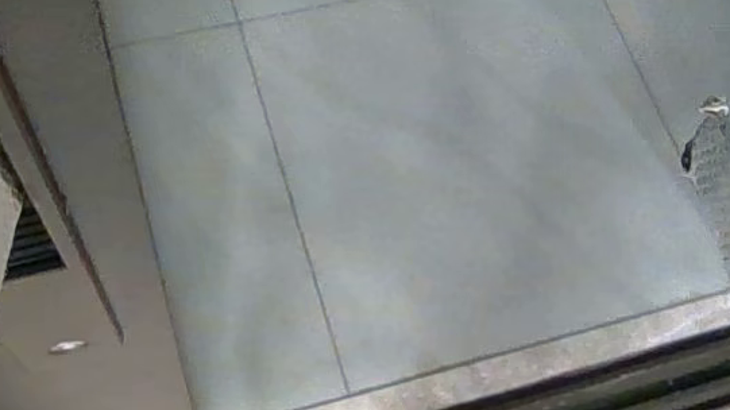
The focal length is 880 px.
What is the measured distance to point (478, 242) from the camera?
4.172 feet

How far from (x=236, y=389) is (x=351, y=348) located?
160 millimetres

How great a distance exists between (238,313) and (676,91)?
777mm

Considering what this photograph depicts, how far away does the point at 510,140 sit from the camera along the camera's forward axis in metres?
1.335

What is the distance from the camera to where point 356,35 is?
1336 millimetres

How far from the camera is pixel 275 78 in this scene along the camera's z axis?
1.285 m

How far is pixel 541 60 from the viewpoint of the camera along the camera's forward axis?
1389mm

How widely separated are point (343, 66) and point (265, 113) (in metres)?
0.145

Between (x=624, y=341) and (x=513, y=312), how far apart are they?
0.177 m

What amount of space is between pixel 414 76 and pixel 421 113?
2.47 inches

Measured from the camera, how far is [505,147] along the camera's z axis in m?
1.330

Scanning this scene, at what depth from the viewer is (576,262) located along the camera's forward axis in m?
1.309

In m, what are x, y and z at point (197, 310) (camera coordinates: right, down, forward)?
(-0.218, 0.138, 1.132)

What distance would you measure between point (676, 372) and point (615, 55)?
49.1 cm

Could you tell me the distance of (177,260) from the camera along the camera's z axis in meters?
1.155

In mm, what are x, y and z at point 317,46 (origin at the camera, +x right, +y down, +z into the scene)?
(-72, -239, 1318)

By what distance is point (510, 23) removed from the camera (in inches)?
55.06

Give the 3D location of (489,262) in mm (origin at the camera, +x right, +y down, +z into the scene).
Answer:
(174, 81, 1269)
